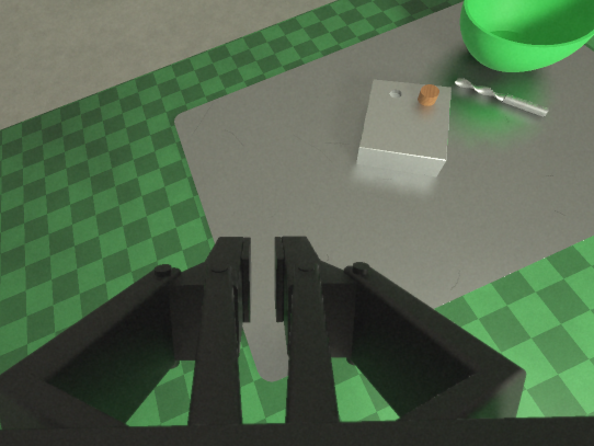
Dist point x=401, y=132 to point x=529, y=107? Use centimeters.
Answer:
around 12.2cm
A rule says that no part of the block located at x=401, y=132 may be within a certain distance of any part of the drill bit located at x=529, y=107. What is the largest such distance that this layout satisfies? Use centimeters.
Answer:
around 2.9cm
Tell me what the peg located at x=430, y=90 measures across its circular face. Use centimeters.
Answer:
around 1.5cm
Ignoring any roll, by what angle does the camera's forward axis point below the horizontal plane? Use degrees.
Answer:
around 67 degrees
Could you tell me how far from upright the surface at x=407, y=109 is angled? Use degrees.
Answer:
around 90 degrees
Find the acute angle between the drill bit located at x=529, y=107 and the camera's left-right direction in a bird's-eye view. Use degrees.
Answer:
around 35 degrees
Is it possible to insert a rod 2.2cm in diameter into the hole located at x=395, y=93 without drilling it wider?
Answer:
no
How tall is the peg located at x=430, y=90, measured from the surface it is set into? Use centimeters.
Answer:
around 1.0cm
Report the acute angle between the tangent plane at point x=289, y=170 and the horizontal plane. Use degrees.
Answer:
around 0 degrees
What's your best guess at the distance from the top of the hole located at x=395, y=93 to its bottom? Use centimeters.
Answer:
around 0.4cm
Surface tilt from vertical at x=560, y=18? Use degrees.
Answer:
around 29 degrees
